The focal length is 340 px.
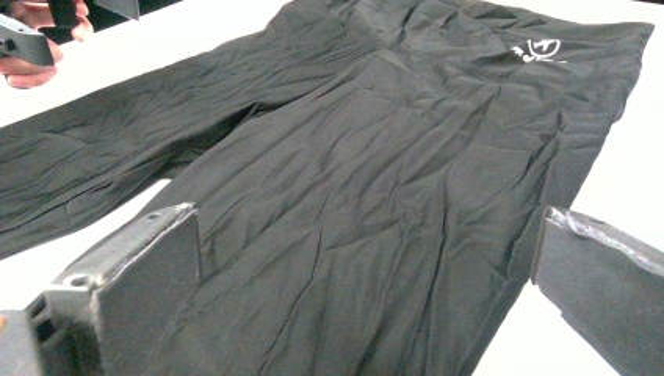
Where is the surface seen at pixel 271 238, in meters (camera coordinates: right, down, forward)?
(-0.032, 0.028, 0.185)

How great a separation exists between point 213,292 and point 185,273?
0.311 feet

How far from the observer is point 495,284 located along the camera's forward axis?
150 mm

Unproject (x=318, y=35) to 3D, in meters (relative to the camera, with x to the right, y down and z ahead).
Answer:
(-0.013, -0.156, 0.347)

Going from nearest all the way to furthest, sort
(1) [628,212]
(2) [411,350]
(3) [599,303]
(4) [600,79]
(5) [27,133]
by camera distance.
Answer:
1. (3) [599,303]
2. (2) [411,350]
3. (1) [628,212]
4. (4) [600,79]
5. (5) [27,133]

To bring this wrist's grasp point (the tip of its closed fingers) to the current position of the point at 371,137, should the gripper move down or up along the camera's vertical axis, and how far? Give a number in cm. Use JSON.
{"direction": "up", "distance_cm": 4.0}

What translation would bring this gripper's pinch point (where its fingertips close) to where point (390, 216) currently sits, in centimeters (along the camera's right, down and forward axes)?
(2.3, 0.9, 7.1)

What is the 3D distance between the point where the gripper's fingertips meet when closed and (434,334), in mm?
69

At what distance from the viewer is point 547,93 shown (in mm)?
224

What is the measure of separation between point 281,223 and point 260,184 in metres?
0.035

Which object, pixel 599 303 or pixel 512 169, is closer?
pixel 599 303

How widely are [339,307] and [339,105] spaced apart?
0.155m

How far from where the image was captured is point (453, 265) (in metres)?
0.159

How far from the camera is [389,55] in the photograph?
292mm

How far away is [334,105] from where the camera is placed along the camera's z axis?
0.843 feet

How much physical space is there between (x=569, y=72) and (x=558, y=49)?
0.038m

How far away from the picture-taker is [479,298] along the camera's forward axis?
0.481ft

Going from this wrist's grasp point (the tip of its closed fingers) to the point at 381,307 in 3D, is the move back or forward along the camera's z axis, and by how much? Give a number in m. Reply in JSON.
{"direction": "forward", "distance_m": 0.037}

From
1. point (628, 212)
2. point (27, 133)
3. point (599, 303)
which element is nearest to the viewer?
point (599, 303)

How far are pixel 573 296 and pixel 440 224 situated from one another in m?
0.098

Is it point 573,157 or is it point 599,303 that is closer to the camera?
point 599,303

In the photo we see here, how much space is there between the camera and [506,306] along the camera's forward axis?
143 mm

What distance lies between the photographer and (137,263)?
0.063 metres

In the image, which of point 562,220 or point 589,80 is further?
point 589,80

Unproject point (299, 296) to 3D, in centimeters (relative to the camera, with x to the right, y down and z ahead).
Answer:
(-1.5, 5.1, 15.9)

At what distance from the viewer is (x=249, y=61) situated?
0.338m

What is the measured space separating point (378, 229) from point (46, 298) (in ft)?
0.471
